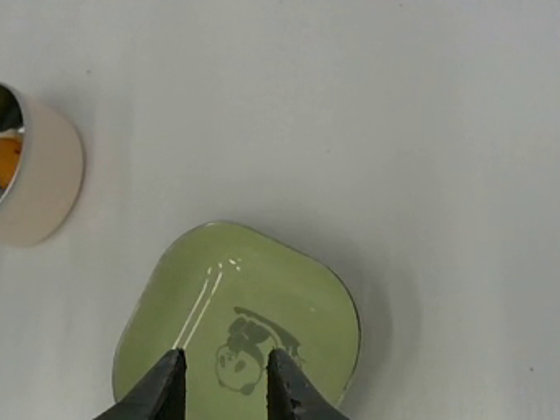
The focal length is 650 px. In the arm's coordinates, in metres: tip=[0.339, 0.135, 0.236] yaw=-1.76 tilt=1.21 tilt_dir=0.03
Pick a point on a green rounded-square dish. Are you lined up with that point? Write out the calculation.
Green rounded-square dish: pixel (255, 276)
Where the gripper would land, going straight down: (437, 415)
Error right in the picture: about -0.099 m
Error up in the picture: about 0.086 m
Picture right, in the arm's axes = (cos(yaw), sin(yaw)) = (cos(-1.76), sin(-1.76)) = (-0.188, -0.982)
Picture up, in the arm's axes = (-sin(yaw), cos(yaw)) = (0.982, -0.188)
Move = error right * picture right + error up * picture up = -0.099 * (-0.188, -0.982) + 0.086 * (0.982, -0.188) = (0.103, 0.081) m
Goal = tip + move = (0.339, 0.135) + (0.103, 0.081) = (0.442, 0.216) m
Distance to move = sqrt(0.103^2 + 0.081^2) = 0.131 m
Lined up (within 0.02 m)? 0.131 >= 0.02, so no
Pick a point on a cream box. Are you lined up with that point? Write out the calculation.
Cream box: pixel (41, 186)
Where the gripper would land, going straight down: (437, 415)
Error right in the picture: about -0.250 m
Error up in the picture: about 0.165 m
Picture right, in the arm's axes = (cos(yaw), sin(yaw)) = (cos(-1.76), sin(-1.76)) = (-0.188, -0.982)
Picture up, in the arm's axes = (-sin(yaw), cos(yaw)) = (0.982, -0.188)
Move = error right * picture right + error up * picture up = -0.250 * (-0.188, -0.982) + 0.165 * (0.982, -0.188) = (0.209, 0.214) m
Goal = tip + move = (0.339, 0.135) + (0.209, 0.214) = (0.548, 0.349) m
Distance to move = sqrt(0.209^2 + 0.214^2) = 0.299 m
Lined up (within 0.02 m)? 0.299 >= 0.02, so no
